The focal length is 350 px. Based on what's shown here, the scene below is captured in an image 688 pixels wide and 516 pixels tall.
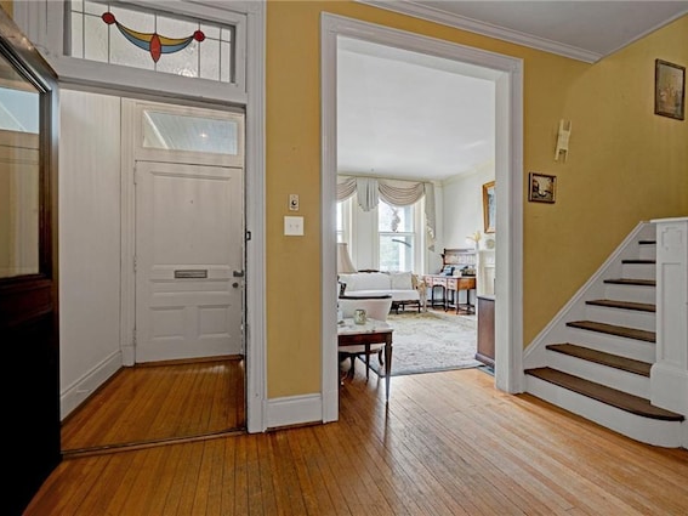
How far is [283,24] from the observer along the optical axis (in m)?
2.18

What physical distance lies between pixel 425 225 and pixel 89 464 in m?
7.12

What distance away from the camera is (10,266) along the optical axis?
58.4 inches

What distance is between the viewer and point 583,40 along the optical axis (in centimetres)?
282

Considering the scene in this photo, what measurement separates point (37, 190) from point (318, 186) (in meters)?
1.45

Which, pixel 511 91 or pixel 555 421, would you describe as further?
pixel 511 91

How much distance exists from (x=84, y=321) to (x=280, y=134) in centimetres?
207

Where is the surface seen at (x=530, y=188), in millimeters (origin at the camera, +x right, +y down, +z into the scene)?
(1498, -556, 2835)

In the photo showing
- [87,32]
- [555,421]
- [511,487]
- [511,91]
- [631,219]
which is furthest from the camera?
[631,219]

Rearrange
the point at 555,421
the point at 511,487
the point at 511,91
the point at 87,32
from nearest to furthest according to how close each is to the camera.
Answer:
the point at 511,487 < the point at 87,32 < the point at 555,421 < the point at 511,91

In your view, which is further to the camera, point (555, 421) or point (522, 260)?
point (522, 260)

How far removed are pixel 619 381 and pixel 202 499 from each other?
2612 mm

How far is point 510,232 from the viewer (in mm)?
2769

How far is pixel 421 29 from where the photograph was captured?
2.50 meters

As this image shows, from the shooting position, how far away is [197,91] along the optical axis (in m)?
2.04

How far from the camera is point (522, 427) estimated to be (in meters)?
2.21

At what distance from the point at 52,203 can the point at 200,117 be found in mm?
2217

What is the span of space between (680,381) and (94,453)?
3.26 m

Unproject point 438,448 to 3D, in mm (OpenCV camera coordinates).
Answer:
(527, 1064, 1965)

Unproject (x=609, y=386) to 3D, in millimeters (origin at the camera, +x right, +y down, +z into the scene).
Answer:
(1811, 877, 2419)

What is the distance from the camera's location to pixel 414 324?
5.69 metres

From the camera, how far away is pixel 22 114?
1.56 metres
